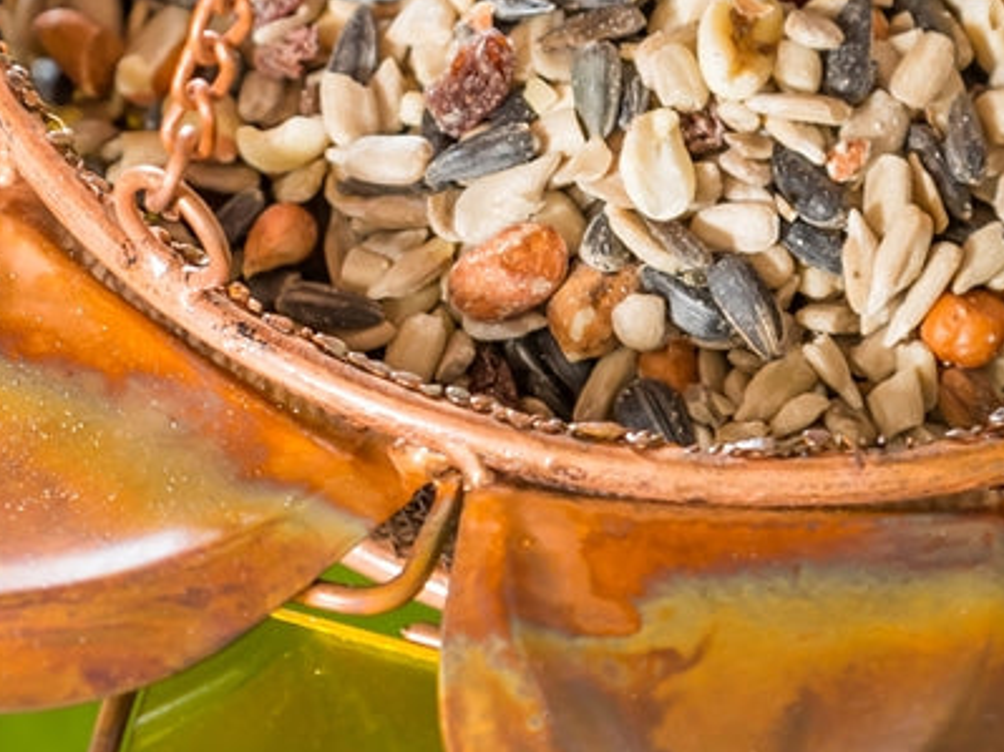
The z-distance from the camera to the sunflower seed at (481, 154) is 328 mm.
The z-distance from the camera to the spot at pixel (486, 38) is 332 mm.
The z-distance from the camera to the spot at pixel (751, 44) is 329 mm.
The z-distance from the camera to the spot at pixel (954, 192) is 331 mm.
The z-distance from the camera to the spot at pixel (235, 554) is 293 mm.
